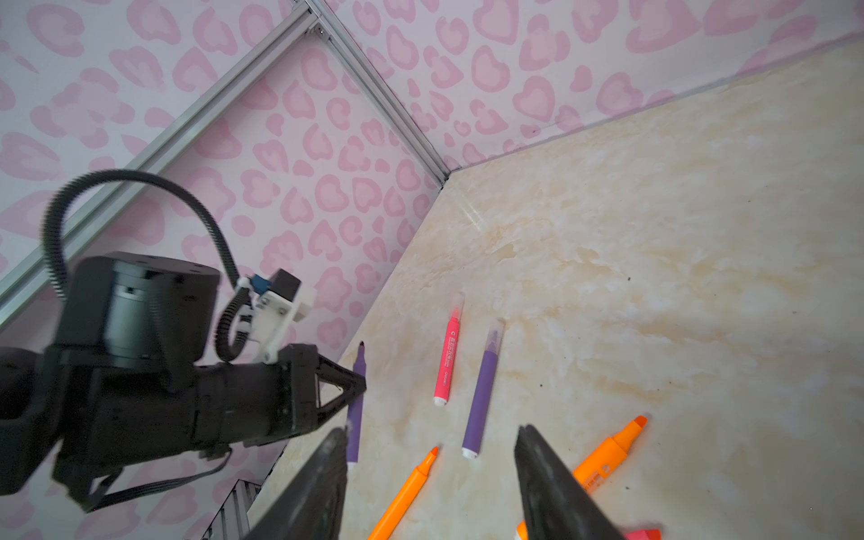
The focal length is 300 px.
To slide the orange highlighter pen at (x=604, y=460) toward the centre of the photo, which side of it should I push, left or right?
right

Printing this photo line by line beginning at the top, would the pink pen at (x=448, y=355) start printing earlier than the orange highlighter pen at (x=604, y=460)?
yes

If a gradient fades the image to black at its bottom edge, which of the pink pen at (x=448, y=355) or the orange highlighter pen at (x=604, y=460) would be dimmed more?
the orange highlighter pen

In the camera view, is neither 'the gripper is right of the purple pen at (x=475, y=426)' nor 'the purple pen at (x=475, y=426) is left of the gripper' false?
no

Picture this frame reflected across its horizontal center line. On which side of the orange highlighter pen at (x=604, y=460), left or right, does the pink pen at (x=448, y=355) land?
left

